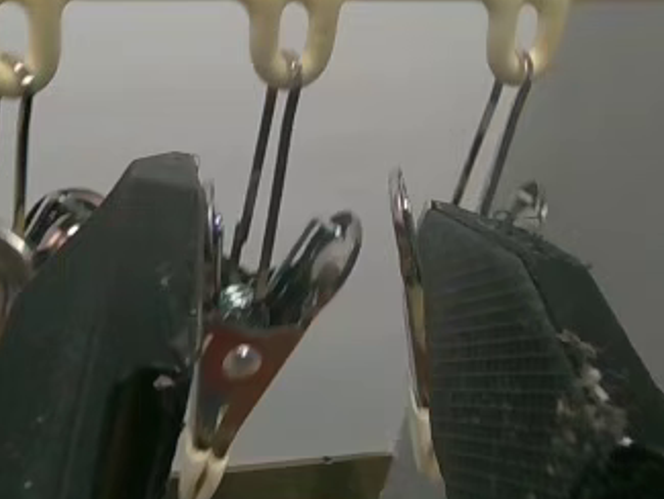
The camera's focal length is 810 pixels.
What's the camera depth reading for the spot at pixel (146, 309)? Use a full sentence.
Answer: From where the picture was taken, the spot at pixel (146, 309) is about 2.6 inches away.
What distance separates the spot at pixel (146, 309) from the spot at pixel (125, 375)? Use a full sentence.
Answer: In the real scene, the spot at pixel (146, 309) and the spot at pixel (125, 375) are separated by 0.3 inches, point to point.
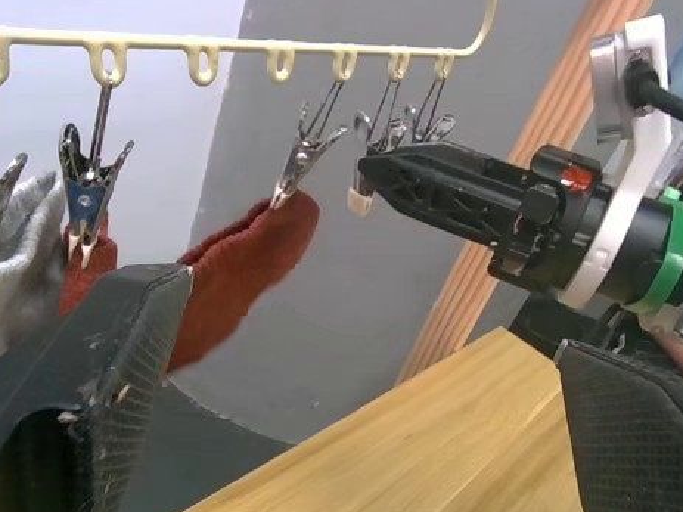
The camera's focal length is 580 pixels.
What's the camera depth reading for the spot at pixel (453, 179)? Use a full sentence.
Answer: From where the picture was taken, the spot at pixel (453, 179) is about 9.2 inches away.
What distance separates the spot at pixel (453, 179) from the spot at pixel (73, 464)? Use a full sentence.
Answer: In the real scene, the spot at pixel (453, 179) and the spot at pixel (73, 464) are separated by 7.7 inches, point to point.
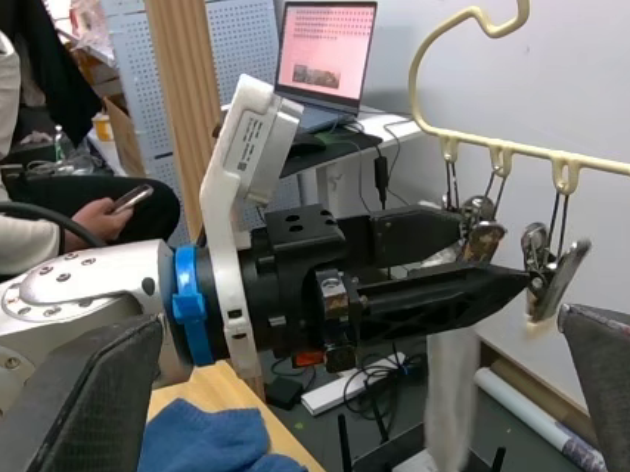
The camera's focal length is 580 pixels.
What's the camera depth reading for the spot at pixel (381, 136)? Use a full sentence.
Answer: From where the picture was taken, the spot at pixel (381, 136) is about 44.8 inches away.
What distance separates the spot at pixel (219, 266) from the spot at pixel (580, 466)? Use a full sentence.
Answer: In the real scene, the spot at pixel (219, 266) and the spot at pixel (580, 466) are separated by 44.3 inches, point to point.
